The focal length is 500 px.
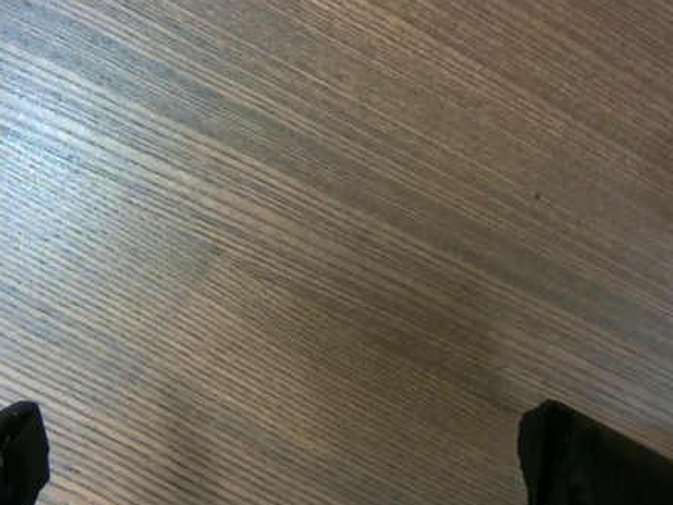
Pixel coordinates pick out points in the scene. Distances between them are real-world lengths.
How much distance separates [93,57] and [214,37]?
0.04 meters

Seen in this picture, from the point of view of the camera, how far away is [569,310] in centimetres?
19.3

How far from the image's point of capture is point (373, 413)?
0.17 metres

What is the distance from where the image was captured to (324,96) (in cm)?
17.4

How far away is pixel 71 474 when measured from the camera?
5.92 inches

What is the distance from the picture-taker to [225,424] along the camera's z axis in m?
0.16

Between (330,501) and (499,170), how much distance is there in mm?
131

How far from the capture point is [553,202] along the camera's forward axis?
193 mm

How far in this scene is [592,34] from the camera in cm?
20.0

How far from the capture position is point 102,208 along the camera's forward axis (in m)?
0.16

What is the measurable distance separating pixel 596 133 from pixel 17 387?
0.22 metres

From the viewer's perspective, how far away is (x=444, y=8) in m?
0.19

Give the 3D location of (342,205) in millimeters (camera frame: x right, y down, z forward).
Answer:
(2, -16, 174)

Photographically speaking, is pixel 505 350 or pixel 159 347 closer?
pixel 159 347

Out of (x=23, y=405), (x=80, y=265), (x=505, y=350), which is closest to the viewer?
(x=23, y=405)

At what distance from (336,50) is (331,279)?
0.264 feet

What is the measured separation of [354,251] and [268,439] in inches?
2.74

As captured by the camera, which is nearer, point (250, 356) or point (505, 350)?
point (250, 356)

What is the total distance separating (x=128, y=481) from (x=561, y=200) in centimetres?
18.1

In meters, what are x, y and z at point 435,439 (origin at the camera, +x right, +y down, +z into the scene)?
(0.034, 0.066, 0.179)

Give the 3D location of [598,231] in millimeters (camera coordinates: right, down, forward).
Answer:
(98, -8, 197)

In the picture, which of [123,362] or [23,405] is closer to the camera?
[23,405]

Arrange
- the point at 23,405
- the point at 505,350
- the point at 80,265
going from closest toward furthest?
the point at 23,405 → the point at 80,265 → the point at 505,350
